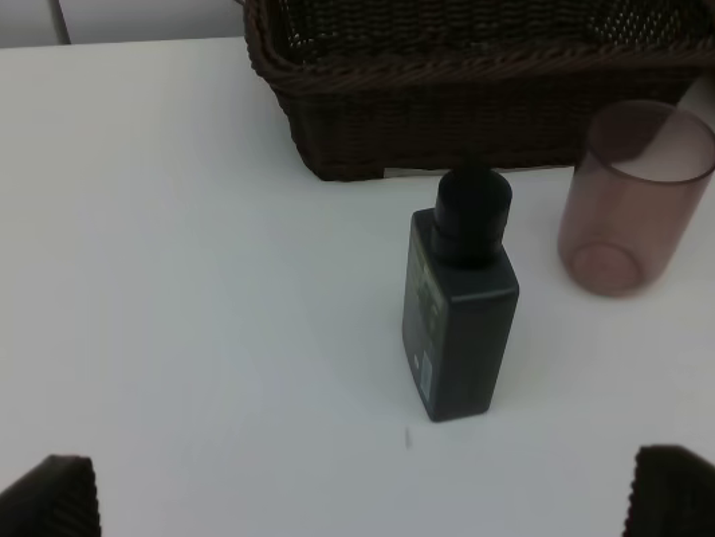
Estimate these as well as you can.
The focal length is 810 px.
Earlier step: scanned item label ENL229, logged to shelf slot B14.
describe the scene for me A black rectangular bottle stands on a white tabletop, with a translucent pinkish cup to its right. A dark brown wicker basket sits behind them. Dark gripper tips show at the two bottom corners.
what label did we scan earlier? The scanned label was ENL229.
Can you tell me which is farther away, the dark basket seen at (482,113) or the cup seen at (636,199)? the dark basket
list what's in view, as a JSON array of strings ["wicker basket", "bottle", "cup", "table", "gripper fingers"]
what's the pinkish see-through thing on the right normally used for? holding drinks
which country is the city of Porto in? Portugal
